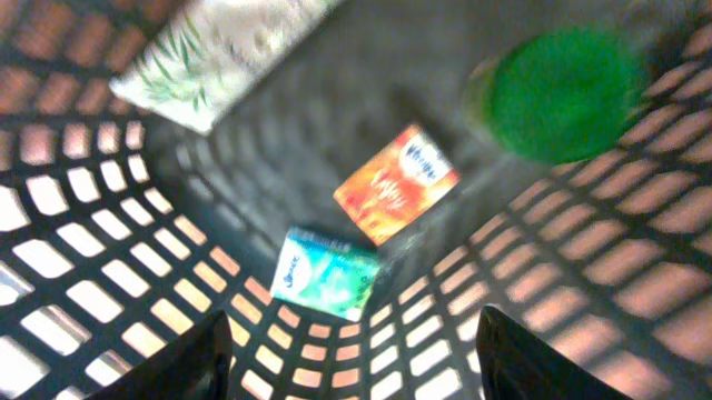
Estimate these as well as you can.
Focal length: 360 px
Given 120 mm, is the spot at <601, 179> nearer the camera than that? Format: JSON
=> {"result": false}
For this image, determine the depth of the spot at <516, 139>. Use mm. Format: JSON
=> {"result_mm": 181}
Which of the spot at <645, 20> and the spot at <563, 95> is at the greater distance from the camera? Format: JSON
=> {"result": "spot at <645, 20>"}
